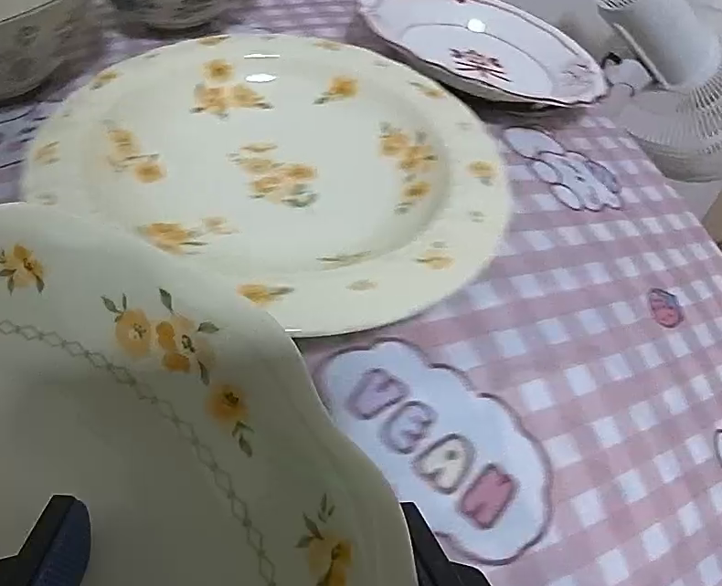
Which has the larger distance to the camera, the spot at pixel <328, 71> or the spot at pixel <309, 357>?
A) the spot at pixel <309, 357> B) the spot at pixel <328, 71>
B
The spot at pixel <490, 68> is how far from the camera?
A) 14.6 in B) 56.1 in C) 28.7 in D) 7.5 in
A
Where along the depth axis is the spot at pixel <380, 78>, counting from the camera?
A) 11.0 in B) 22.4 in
A
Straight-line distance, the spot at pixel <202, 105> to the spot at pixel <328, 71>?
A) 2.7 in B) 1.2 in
A
